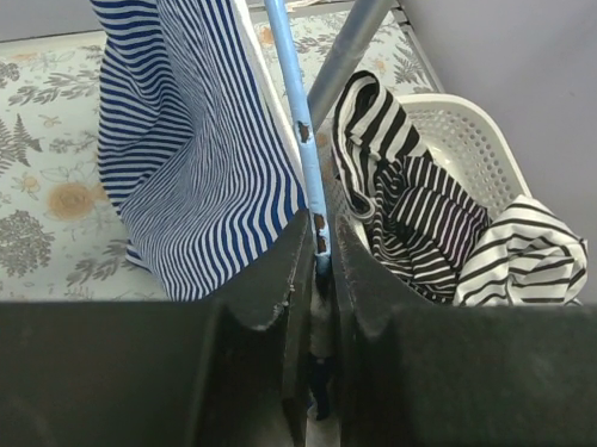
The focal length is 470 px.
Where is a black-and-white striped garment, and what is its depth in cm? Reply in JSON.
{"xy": [528, 259], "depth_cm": 46.2}
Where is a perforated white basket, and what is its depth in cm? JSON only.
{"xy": [463, 138], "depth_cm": 61.9}
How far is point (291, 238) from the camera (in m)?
0.116
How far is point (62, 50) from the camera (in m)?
0.527
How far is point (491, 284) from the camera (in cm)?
45.4
